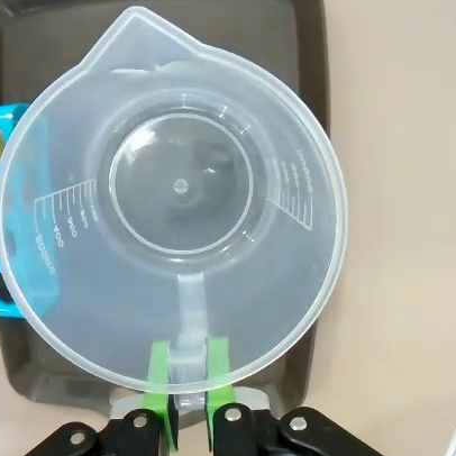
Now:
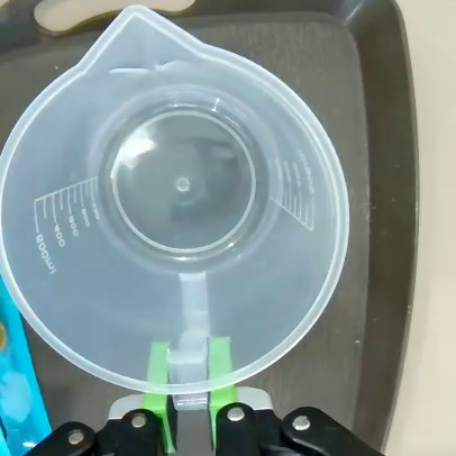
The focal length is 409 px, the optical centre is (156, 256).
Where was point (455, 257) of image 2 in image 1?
[371, 163]
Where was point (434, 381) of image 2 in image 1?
[362, 267]
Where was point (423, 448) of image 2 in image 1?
[361, 336]
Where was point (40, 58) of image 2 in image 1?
[85, 8]
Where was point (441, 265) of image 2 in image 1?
[360, 168]
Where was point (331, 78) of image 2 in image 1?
[275, 31]
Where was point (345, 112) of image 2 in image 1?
[283, 54]
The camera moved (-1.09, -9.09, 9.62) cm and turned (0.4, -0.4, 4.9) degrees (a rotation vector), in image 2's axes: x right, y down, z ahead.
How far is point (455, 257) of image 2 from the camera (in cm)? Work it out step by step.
In image 1: (371, 163)
Lens distortion: too large to triangulate
Estimated depth ≈ 20.5 cm
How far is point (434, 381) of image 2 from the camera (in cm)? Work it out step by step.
In image 1: (362, 267)
Lens distortion: too large to triangulate
Estimated depth ≈ 23.0 cm
